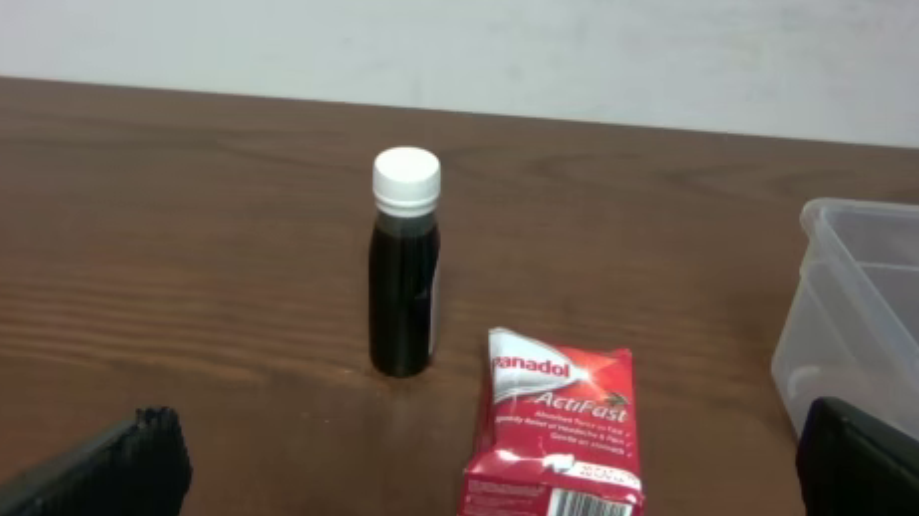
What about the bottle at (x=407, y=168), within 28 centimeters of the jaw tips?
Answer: yes
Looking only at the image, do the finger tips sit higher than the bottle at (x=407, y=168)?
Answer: no
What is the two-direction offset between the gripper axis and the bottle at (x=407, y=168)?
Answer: left: 3.0 centimeters, down: 3.6 centimeters
